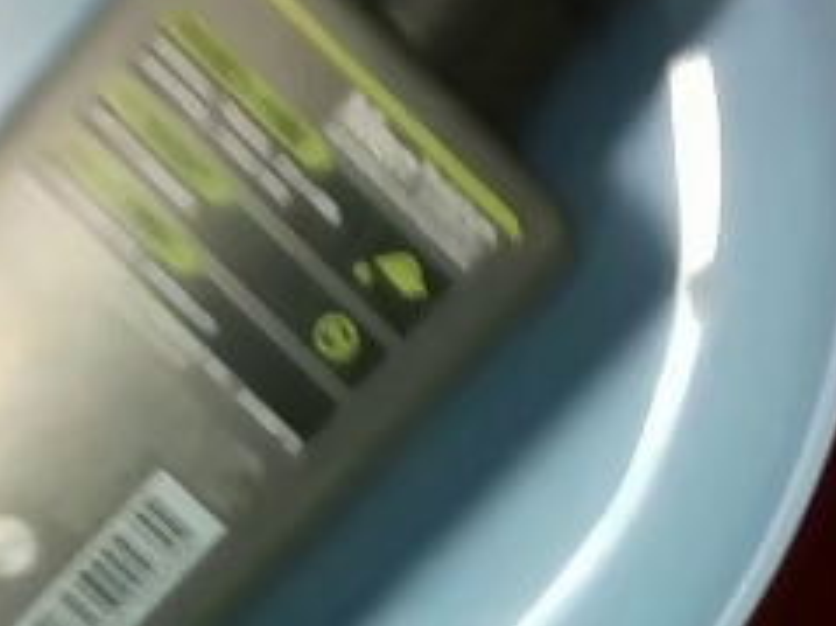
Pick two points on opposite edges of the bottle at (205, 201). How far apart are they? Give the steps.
Physical size: about 6.1 cm
Edges: (56, 63), (427, 408)
Apparent size = sqrt((427 - 56)^2 + (408 - 63)^2) = 507 px
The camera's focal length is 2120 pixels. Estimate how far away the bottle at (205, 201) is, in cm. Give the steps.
Distance = focal length * physical size / apparent size = 2120 * 6.1 / 507 = 25.5 cm
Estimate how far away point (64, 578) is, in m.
0.263
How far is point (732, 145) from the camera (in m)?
0.278
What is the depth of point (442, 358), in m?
0.256
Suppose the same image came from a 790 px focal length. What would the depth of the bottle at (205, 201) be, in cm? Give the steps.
Distance = focal length * physical size / apparent size = 790 * 6.1 / 507 = 9.5 cm
